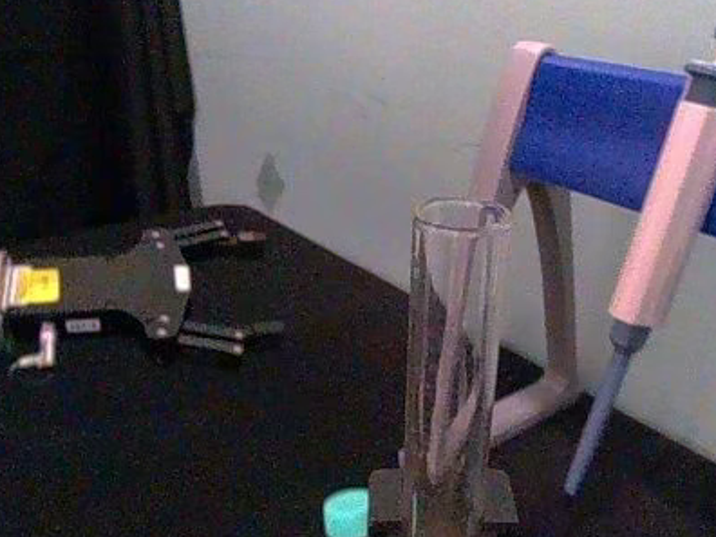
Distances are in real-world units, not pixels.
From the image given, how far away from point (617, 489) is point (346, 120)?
17.66 inches

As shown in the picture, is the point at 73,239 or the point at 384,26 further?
the point at 73,239

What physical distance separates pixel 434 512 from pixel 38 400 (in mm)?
488

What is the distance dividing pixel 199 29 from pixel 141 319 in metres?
0.647

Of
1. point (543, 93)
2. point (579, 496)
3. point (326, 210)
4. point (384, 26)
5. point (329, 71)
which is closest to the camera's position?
point (543, 93)

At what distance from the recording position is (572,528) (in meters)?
0.420

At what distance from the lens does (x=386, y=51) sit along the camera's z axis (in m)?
0.658

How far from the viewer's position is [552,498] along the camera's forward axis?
445mm

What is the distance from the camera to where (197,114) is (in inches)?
40.06

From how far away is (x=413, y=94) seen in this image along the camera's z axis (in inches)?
25.30

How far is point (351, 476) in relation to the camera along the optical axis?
18.38 inches

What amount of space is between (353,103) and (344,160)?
0.065m

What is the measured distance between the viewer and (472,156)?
1.970 ft

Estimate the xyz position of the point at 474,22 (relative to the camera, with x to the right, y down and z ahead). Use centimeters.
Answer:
(9.4, -19.7, 56.2)

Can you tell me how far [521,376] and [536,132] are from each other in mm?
249

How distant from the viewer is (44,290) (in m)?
0.407

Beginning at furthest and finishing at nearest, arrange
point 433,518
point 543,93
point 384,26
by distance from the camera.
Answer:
1. point 384,26
2. point 543,93
3. point 433,518

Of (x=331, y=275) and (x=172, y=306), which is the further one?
(x=331, y=275)

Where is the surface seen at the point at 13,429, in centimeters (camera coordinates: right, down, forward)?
(-24.2, 11.3, 51.6)

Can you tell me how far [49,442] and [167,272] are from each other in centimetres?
16.9

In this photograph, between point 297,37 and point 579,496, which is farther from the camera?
point 297,37

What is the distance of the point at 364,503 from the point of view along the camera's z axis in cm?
26.8

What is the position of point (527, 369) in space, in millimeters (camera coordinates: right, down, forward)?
(140, 84, 583)
